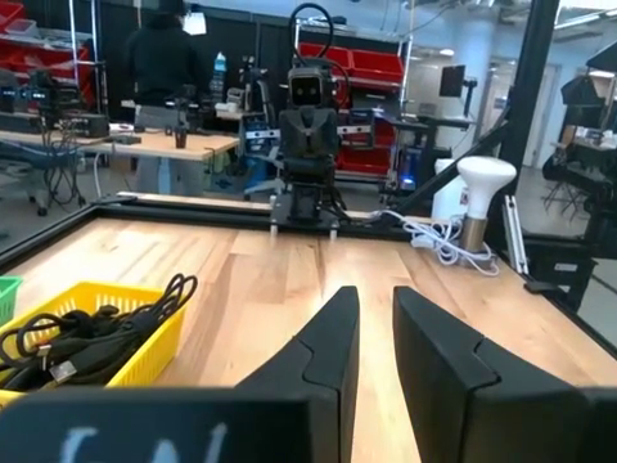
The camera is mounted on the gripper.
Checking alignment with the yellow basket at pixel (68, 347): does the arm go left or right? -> left
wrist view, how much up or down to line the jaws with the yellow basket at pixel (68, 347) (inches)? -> down by 4.8 in
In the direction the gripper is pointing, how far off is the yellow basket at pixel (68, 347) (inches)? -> 6.1 in
